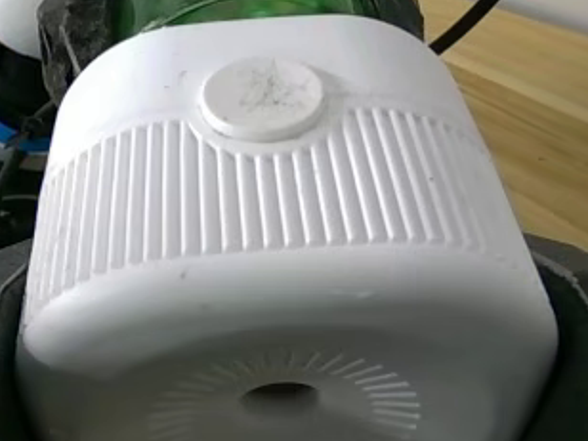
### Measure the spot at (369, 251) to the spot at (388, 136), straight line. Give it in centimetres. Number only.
1.4

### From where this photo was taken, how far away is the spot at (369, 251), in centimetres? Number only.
6.6

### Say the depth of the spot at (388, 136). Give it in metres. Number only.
0.075

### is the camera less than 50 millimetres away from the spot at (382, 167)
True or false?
False.

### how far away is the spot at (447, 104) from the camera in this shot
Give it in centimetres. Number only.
8.3

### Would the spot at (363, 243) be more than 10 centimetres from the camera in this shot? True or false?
False.

